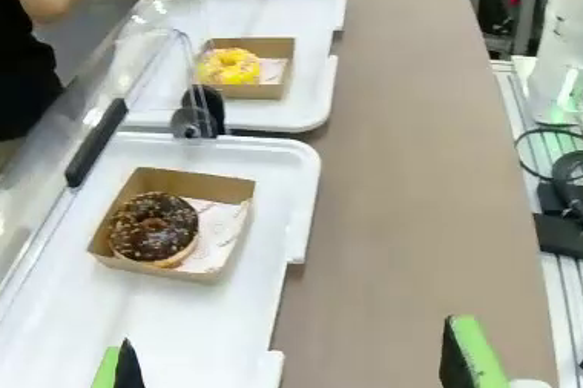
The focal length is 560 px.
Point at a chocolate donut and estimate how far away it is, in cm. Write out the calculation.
Pixel: (152, 227)
Edge pixels: (108, 226), (198, 226)
Apparent size = 198 − 108 = 90 px
True size ≈ 9.4 cm
Depth = focal length × true size / apparent size = 560 × 9.4 / 90 = 58.5 cm
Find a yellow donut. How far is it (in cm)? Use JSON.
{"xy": [229, 66], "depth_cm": 77.6}
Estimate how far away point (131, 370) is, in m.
0.12
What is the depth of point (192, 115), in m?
0.64
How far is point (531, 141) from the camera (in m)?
0.87
